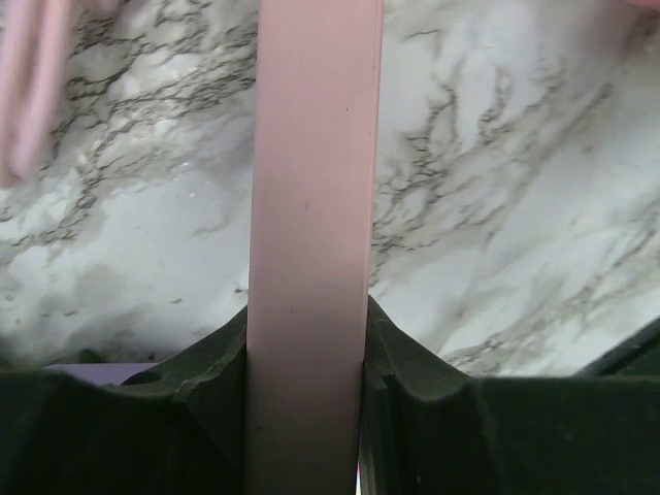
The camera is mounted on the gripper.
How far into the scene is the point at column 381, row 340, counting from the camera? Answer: 0.099 m.
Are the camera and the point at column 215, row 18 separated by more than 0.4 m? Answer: No.
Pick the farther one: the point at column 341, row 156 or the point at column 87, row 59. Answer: The point at column 87, row 59.
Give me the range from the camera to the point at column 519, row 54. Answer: 0.186 m.
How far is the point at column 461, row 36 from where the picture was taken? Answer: 0.179 m.
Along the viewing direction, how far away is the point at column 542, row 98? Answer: 0.197 m.
